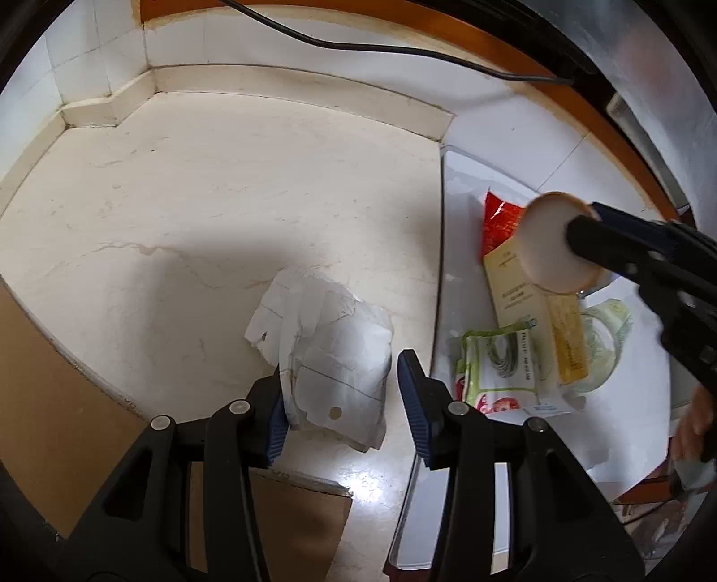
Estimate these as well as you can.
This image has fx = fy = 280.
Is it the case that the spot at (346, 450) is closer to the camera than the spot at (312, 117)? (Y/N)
Y.
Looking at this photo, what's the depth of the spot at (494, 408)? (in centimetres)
Roughly 15.6 cm from the viewpoint.
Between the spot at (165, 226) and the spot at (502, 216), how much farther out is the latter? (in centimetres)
Around 3.4 cm deeper.
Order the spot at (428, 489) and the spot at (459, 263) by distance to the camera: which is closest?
The spot at (428, 489) is closest.
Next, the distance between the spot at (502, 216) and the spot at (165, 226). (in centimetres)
Best guess: 28.6 cm.
